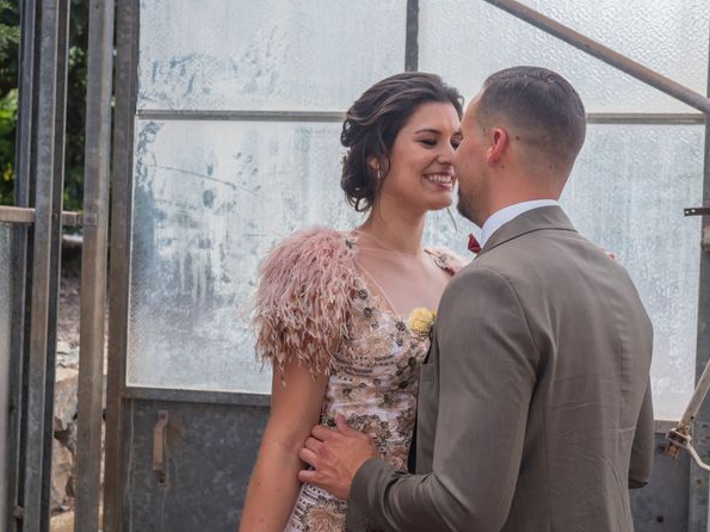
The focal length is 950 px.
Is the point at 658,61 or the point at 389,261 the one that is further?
the point at 658,61

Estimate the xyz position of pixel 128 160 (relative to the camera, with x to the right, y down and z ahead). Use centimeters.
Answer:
(-72, -33, 299)

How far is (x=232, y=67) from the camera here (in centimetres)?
299

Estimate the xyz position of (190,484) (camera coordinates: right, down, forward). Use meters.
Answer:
(-0.52, 0.70, 3.02)

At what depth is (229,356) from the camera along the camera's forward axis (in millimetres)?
3014

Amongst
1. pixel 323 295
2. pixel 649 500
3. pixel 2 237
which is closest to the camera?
pixel 323 295

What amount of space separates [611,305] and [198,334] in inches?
72.2

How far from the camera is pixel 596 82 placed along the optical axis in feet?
9.35

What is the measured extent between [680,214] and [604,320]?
5.11ft

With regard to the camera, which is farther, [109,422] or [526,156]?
[109,422]

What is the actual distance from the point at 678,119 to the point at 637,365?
1567 millimetres

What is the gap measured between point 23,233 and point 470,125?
140 cm

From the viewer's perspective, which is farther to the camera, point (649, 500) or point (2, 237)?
point (649, 500)

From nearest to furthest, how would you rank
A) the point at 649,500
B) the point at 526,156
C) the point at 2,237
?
1. the point at 526,156
2. the point at 2,237
3. the point at 649,500

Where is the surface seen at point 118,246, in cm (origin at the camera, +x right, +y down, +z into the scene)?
(-75, -6, 300)

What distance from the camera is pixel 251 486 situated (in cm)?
180

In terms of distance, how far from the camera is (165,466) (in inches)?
119

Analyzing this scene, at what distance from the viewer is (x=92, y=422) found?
2.73m

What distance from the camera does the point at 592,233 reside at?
9.38 feet

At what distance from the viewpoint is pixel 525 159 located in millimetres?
1478

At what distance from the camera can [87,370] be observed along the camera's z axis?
8.95 feet

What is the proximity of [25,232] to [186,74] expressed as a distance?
826mm

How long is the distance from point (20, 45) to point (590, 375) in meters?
1.78
